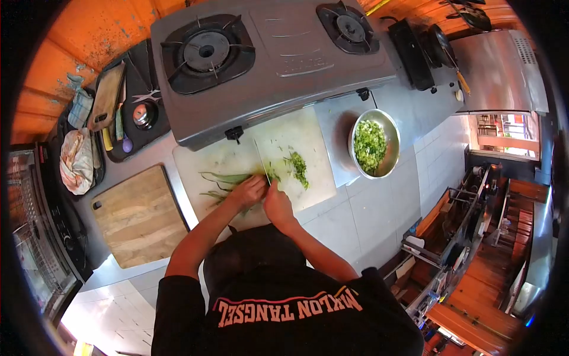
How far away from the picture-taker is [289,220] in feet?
1.496

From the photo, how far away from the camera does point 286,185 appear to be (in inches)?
22.93

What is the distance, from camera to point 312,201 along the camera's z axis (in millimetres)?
616

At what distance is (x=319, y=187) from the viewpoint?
0.616 m

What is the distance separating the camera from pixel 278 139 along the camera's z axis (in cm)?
55.4

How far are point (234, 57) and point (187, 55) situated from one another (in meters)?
0.120

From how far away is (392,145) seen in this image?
0.652m

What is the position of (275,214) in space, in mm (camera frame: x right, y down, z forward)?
(-32, 95, 462)

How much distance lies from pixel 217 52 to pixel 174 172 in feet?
1.190

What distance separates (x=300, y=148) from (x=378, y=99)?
517 millimetres

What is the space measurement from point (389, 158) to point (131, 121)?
959mm

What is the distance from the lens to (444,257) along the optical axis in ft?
4.592

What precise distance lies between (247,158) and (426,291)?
2181 mm

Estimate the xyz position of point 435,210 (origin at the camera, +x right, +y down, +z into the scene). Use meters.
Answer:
(2.411, 0.541, 2.236)

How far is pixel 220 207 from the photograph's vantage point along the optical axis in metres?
0.475

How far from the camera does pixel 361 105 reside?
0.644m

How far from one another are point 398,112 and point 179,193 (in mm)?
1015

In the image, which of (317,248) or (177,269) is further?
(317,248)

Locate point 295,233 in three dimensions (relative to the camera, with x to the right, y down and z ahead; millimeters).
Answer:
(17, 140, 442)
